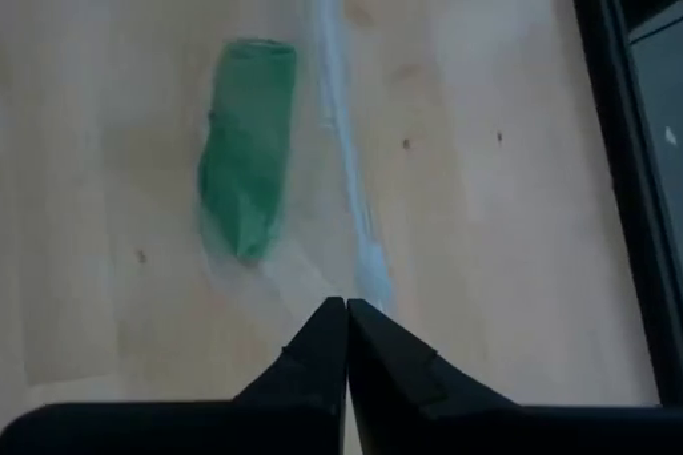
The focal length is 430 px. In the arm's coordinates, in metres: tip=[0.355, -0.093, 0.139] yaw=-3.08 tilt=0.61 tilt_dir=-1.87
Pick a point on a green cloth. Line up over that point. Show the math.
Green cloth: pixel (245, 153)
Where the gripper would land: (264, 325)
Error right in the picture ≈ -0.014 m
Error up in the picture ≈ 0.097 m
Picture right, in the arm's axes = (cos(yaw), sin(yaw)) = (cos(-3.08), sin(-3.08)) = (-0.998, -0.062)
Picture up, in the arm's axes = (-sin(yaw), cos(yaw)) = (0.062, -0.998)
Move = error right × picture right + error up × picture up = -0.014 × (-0.998, -0.062) + 0.097 × (0.062, -0.998) = (0.020, -0.096) m
Target = tip + move = (0.355, -0.093) + (0.020, -0.096) = (0.375, -0.189) m
Distance to move = √(0.020² + (-0.096)²) = 0.098 m
Lined up before the move (within 0.02 m)? 0.098 ≥ 0.02, so no
